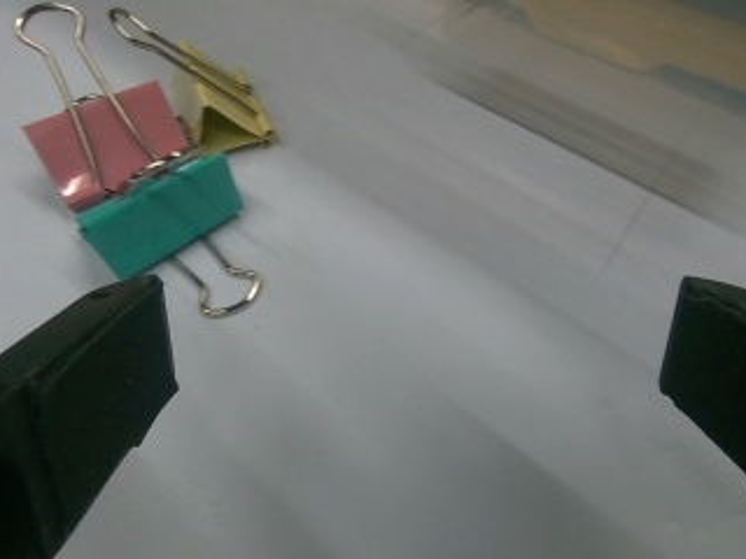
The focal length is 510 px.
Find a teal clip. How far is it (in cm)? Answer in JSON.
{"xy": [162, 215], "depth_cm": 13.8}
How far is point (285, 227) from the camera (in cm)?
15.7
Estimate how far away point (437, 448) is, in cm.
11.8
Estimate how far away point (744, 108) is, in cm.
19.8
